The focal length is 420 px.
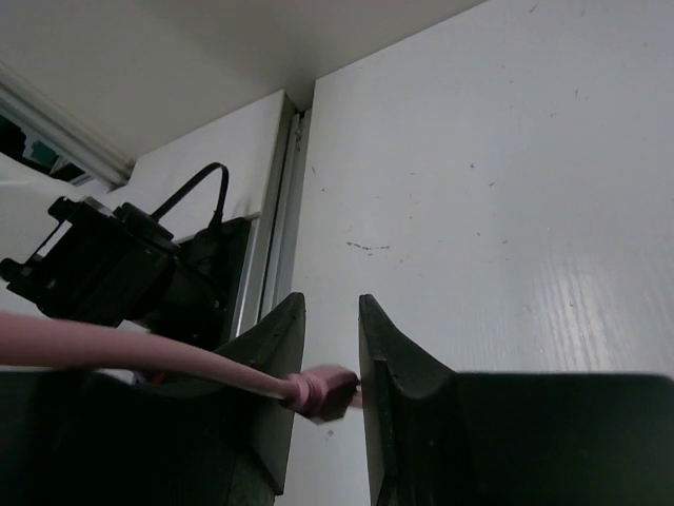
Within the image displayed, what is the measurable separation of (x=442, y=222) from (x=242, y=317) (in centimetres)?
18.2

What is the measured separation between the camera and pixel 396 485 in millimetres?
64

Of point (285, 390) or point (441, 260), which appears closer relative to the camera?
point (285, 390)

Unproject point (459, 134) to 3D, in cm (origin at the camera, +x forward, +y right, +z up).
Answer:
(34.3, 9.4, 9.6)

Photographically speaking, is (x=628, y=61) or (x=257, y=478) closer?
(x=257, y=478)

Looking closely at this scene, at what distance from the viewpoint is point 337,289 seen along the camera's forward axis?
0.323 metres

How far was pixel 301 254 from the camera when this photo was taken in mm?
362

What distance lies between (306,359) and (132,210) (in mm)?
161

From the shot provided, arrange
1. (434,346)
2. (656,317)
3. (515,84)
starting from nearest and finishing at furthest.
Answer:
(656,317)
(434,346)
(515,84)

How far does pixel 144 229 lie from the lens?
0.929 feet

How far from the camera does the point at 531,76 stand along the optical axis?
1.108ft

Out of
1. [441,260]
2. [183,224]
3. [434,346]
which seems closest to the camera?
[434,346]

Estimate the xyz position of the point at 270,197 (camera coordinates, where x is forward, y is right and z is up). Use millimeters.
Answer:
(424, -78, 54)

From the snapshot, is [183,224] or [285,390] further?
[183,224]

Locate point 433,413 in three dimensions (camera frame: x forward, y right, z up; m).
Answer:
(0.040, 0.008, -0.016)

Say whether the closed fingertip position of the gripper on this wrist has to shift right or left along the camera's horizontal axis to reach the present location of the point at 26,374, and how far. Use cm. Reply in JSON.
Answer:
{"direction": "left", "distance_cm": 2.1}

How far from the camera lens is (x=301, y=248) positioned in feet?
1.200

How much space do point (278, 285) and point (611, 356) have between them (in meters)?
0.248

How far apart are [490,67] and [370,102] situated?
0.393ft

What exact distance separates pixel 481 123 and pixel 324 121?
178 mm

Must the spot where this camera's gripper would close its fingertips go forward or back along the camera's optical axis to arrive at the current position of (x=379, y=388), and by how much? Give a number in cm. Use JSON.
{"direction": "back", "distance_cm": 7.9}

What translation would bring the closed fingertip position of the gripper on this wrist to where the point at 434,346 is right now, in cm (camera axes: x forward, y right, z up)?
(11.3, 6.2, -4.2)

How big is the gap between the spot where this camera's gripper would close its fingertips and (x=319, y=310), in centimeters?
17.5

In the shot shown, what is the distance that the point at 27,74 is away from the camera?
1.638 feet

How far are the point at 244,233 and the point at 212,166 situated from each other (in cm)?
10.6

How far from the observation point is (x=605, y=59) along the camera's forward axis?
0.310 metres

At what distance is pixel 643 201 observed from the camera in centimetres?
24.4
